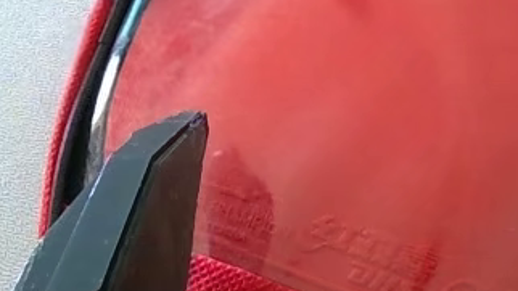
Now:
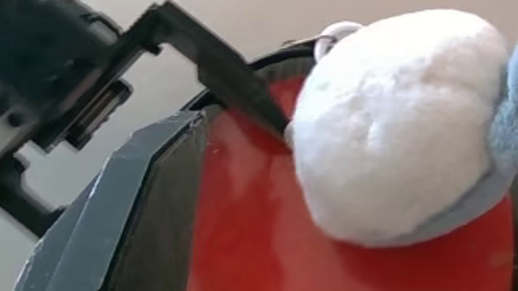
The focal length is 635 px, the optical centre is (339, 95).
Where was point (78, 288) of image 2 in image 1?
on the gripper
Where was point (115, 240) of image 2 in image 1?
on the gripper
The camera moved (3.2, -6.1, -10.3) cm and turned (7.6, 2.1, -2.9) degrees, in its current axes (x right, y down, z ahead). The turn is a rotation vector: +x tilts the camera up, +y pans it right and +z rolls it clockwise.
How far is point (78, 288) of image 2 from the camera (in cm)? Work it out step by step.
Same point in image 1: it moves with the camera, so can't triangulate
Depth ≈ 7.5 cm
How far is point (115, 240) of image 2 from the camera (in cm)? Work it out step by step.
Same point in image 1: it moves with the camera, so can't triangulate
Depth ≈ 8.2 cm
